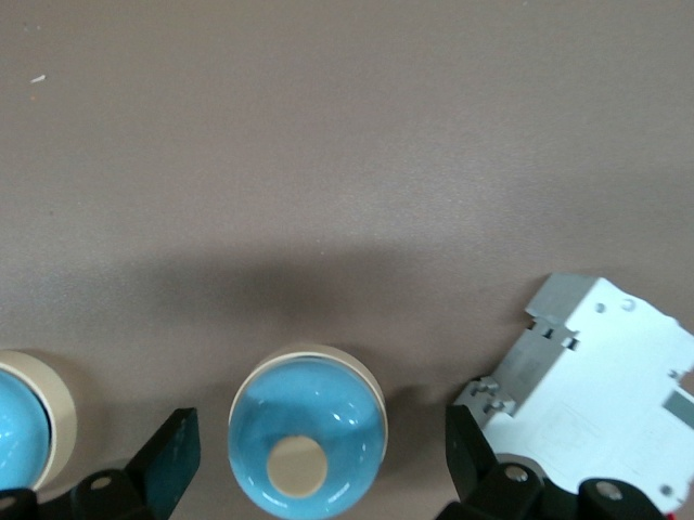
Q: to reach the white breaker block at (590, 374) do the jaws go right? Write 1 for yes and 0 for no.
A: 1
